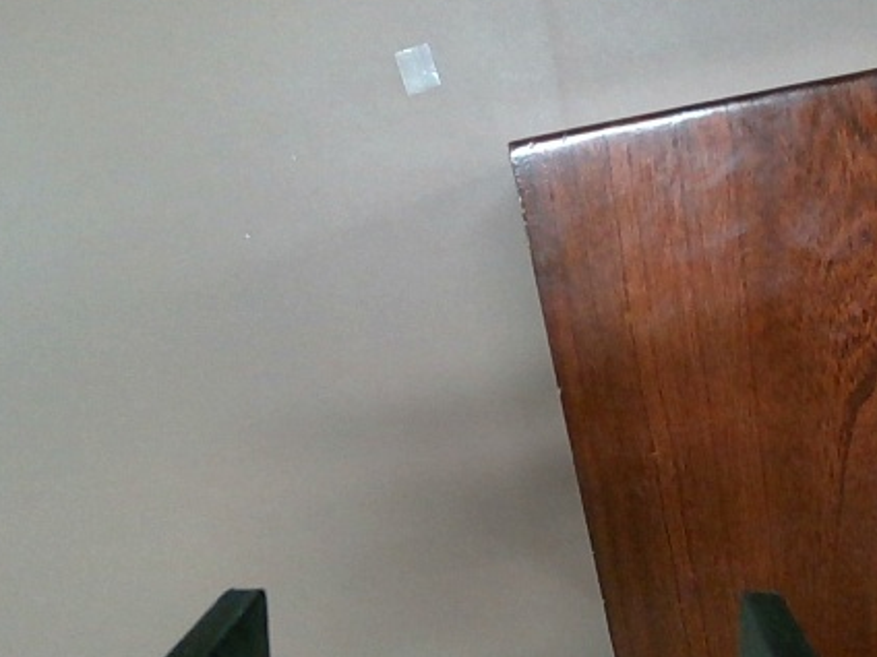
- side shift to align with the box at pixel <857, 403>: right: 0.149 m
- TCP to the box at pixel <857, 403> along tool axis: 0.203 m
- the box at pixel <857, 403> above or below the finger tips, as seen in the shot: above
